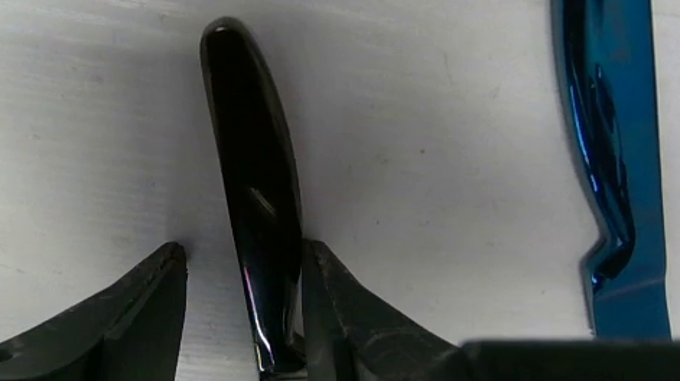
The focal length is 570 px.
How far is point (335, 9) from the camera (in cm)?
11.1
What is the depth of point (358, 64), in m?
0.118
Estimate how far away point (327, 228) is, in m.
0.144
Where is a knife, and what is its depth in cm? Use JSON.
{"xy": [601, 0], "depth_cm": 10.7}
